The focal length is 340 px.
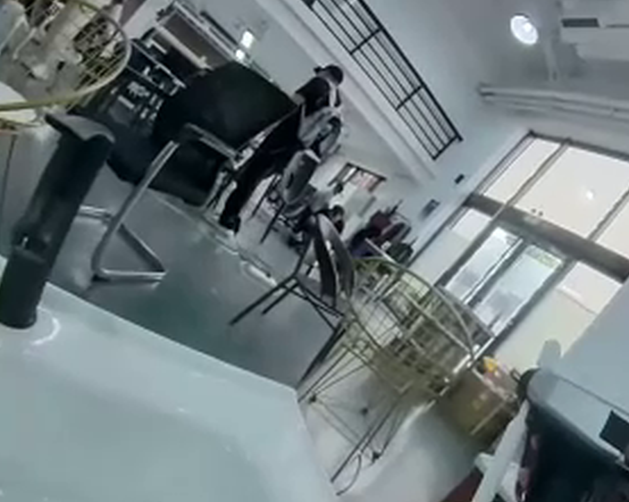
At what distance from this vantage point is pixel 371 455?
4.521 feet

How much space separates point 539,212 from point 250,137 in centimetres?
462.8

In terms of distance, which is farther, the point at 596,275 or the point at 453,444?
the point at 596,275

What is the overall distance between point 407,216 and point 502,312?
267.9 cm

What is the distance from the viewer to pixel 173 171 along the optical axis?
1.376 m

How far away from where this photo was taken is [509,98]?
5.749m

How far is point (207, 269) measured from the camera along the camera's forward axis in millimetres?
2170

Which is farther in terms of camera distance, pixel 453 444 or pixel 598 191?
pixel 598 191

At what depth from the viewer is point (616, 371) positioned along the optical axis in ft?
7.485

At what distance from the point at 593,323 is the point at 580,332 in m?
0.293

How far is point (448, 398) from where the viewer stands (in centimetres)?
294.7

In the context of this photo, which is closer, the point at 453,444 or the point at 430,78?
the point at 453,444

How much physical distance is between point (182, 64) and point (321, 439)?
6509mm

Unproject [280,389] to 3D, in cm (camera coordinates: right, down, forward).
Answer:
(-5.4, 18.7, 46.4)

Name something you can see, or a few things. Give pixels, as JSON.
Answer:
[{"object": "sink", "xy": [48, 416]}]

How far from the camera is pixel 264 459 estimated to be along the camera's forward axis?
0.334 m

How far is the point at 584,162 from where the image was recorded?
4.359 metres

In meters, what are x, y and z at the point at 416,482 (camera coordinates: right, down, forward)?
(0.438, 1.127, 1.376)
